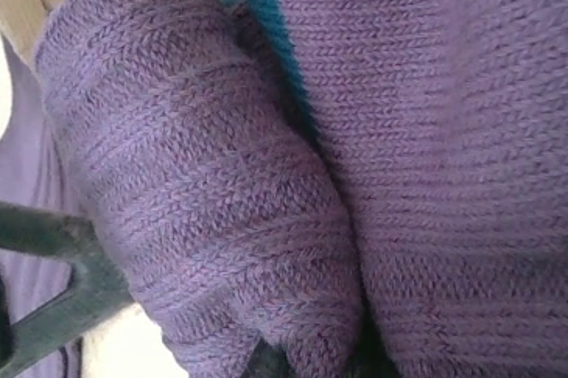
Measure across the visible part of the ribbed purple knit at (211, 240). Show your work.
Actual size ≈ 3.5 cm
Endpoints: (131, 287), (325, 175)
Apparent size = √((325 − 131)² + (287 − 175)²) = 224 px
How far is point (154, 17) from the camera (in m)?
0.087
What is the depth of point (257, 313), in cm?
8.3
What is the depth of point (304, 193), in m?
0.086
